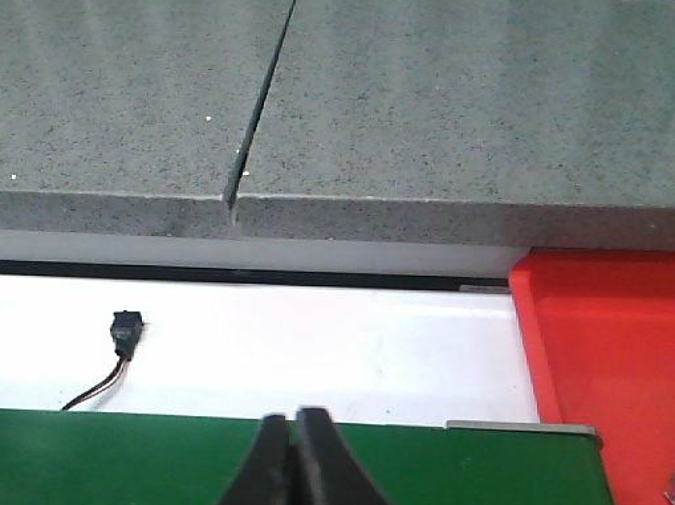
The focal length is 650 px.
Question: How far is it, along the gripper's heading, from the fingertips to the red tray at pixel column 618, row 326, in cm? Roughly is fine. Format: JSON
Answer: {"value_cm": 35}

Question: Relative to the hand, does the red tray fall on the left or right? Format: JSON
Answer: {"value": "right"}

